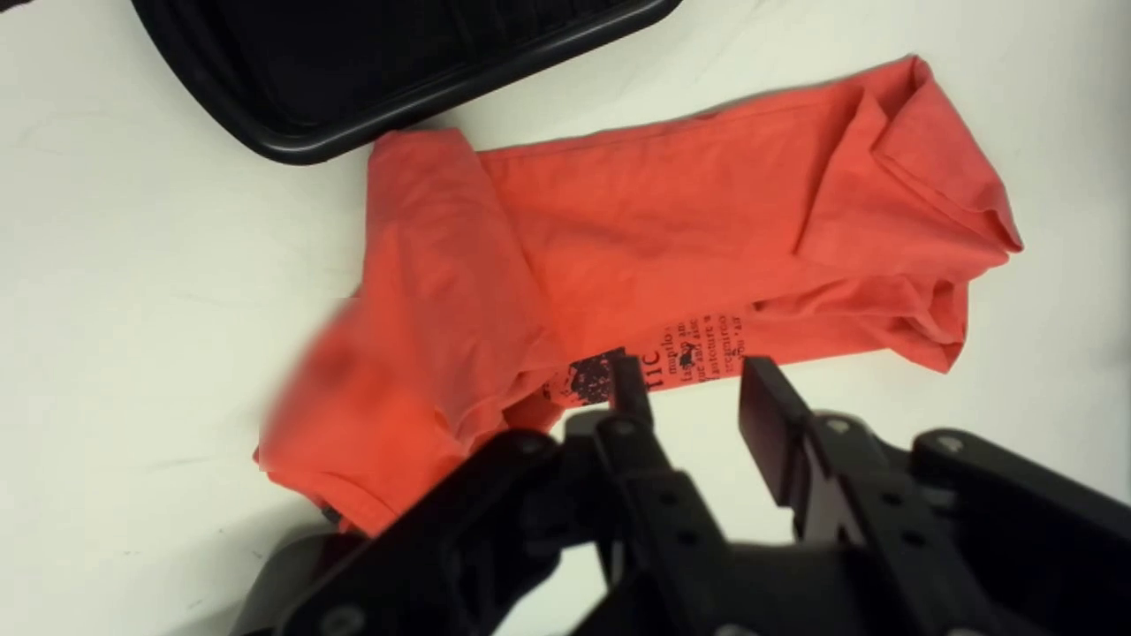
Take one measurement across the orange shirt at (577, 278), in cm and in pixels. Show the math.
Physical size ≈ 39.5 cm
Edge pixels: (305, 356), (988, 161)
Apparent size = √((988 - 305)² + (356 - 161)²) = 710 px
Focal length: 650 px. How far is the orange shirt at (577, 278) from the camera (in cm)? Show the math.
Depth = focal length × physical size / apparent size = 650 × 39.5 / 710 = 36.2 cm
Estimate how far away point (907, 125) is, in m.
0.343
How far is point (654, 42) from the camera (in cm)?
34.0
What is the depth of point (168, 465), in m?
0.390
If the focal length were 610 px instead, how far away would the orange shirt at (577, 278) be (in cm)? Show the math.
Depth = focal length × physical size / apparent size = 610 × 39.5 / 710 = 33.9 cm
